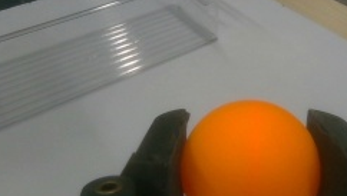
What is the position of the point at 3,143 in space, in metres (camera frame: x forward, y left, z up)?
(0.259, 0.129, -0.036)

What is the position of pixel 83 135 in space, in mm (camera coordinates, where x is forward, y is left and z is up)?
(256, 69, -30)

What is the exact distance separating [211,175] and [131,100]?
0.680 ft

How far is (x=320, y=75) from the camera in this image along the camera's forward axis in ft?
0.915

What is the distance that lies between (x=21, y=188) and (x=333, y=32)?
0.355 meters

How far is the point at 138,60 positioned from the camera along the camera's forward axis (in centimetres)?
31.4

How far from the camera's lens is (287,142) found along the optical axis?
2.96 inches

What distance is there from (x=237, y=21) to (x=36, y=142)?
0.780 ft

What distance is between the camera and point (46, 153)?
0.247 metres

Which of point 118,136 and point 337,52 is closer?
point 118,136

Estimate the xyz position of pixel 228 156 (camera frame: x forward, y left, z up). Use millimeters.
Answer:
(75, -14, -14)

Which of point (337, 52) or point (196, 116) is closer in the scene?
point (196, 116)

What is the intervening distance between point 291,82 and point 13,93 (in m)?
0.249

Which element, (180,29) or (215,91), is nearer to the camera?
(215,91)

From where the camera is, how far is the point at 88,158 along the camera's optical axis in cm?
24.0

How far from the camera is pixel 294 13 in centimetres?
36.1

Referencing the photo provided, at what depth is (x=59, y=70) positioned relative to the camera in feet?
1.032

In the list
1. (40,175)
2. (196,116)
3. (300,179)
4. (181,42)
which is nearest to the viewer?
(300,179)

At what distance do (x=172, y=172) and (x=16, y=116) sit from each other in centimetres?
23.9

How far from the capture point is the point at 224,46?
323 millimetres

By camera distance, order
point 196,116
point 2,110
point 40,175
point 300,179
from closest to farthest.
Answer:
point 300,179 → point 40,175 → point 196,116 → point 2,110

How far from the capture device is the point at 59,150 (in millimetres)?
247

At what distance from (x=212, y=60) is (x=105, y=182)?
9.84 inches
